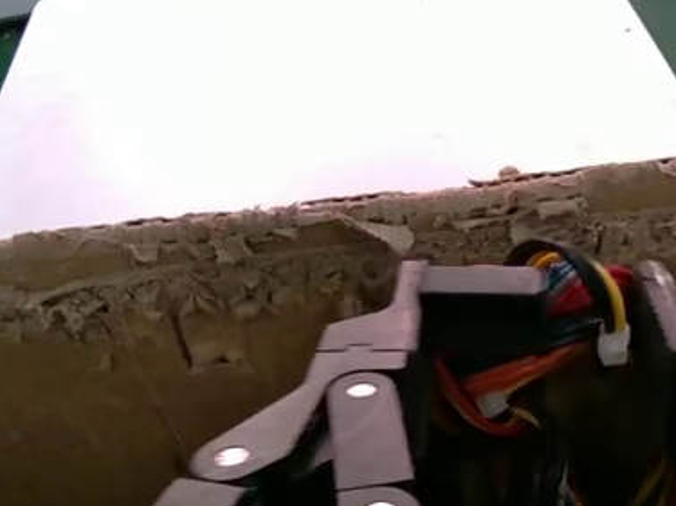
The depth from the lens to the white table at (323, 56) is 71.5 cm.
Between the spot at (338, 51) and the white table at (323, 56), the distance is 1.4 cm.
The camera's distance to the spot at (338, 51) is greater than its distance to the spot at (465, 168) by 13.6 cm.
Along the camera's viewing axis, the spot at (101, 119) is 69.2 cm out.
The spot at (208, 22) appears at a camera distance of 78.3 cm.
